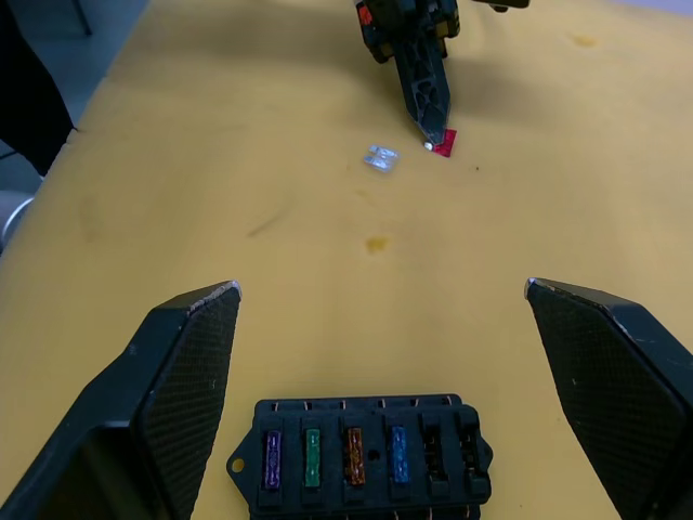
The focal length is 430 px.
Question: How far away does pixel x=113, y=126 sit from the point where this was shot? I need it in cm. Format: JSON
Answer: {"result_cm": 24.7}

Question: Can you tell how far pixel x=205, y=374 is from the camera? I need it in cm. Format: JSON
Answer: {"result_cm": 7.9}

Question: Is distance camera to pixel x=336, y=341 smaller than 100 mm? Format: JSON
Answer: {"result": false}

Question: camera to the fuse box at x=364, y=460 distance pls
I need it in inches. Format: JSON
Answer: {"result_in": 6.1}

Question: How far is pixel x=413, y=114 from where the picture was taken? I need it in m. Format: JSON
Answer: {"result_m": 0.276}

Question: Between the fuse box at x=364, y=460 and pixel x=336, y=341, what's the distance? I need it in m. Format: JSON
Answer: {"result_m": 0.060}

